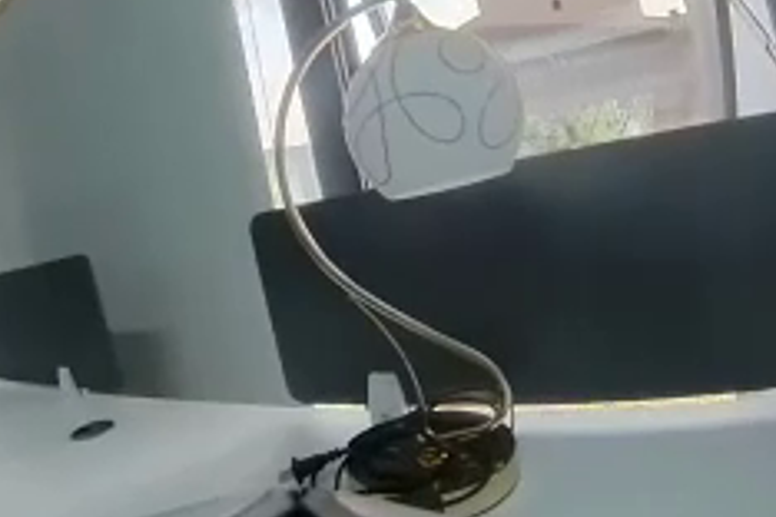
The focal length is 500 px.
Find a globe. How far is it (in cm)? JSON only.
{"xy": [432, 117], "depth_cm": 30.4}
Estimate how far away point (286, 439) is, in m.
0.535
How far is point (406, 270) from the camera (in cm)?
48.2
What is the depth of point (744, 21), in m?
0.672
